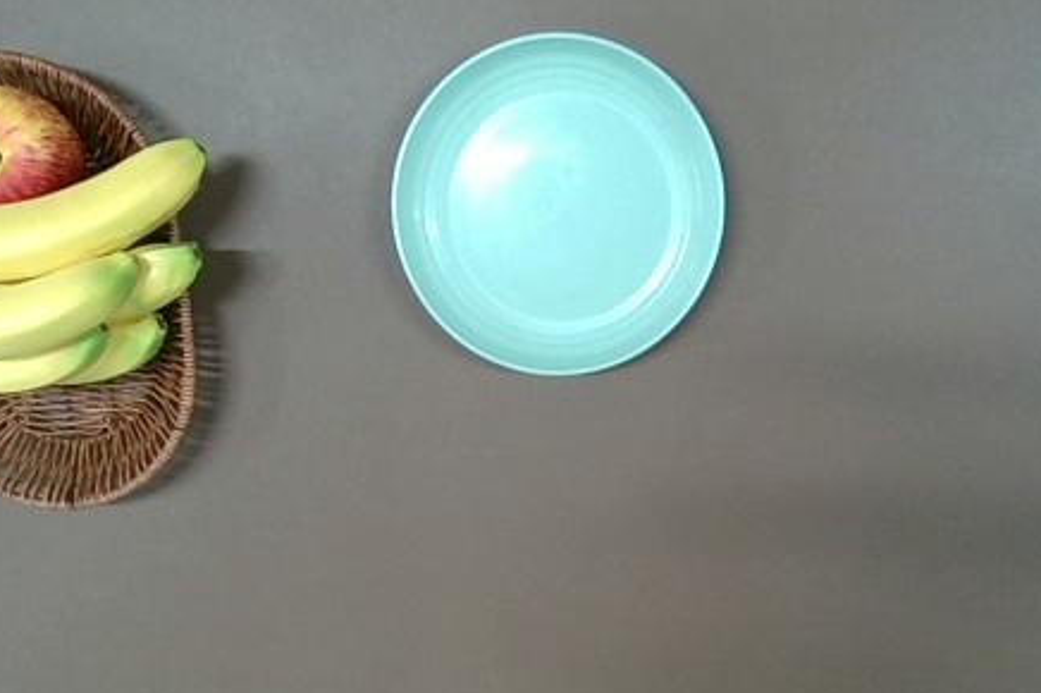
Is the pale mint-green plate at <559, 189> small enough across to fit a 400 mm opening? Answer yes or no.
Yes.
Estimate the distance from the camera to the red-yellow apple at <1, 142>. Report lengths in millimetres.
507
